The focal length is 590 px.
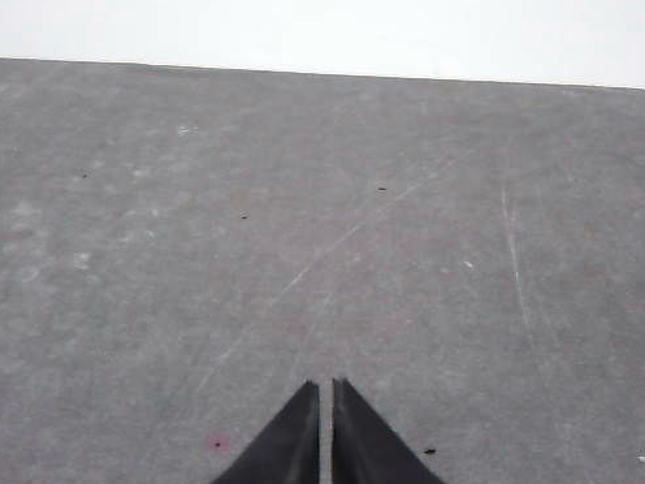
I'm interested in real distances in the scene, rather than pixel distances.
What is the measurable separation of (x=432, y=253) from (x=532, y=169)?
0.175 m

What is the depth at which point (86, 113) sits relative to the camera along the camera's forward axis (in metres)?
0.553

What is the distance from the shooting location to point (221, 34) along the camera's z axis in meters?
0.680

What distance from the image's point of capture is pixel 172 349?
0.962 feet

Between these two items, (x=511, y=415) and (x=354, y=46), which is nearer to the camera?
(x=511, y=415)

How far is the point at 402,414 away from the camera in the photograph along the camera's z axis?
26.5cm

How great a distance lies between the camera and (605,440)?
0.258 meters

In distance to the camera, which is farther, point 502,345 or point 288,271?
point 288,271

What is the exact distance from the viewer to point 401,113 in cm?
60.3

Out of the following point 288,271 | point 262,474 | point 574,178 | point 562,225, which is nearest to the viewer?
point 262,474

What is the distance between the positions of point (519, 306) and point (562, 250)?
0.079m

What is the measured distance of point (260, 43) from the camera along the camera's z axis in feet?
2.243

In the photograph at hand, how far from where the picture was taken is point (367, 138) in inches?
21.25

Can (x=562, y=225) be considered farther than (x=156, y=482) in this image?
Yes

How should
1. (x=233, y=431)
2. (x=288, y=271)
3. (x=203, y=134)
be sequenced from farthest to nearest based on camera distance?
(x=203, y=134) > (x=288, y=271) > (x=233, y=431)

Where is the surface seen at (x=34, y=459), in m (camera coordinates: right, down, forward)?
(-0.116, 0.087, 0.235)

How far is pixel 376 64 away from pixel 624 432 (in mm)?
524

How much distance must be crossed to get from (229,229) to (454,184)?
0.615 feet

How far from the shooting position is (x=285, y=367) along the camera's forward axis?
28.7 cm

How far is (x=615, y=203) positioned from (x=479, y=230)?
12.6 centimetres

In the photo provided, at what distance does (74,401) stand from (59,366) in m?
0.026

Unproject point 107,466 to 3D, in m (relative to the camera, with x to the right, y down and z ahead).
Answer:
(-0.086, 0.090, 0.234)

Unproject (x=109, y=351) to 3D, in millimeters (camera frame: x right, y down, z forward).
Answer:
(-105, 54, 289)
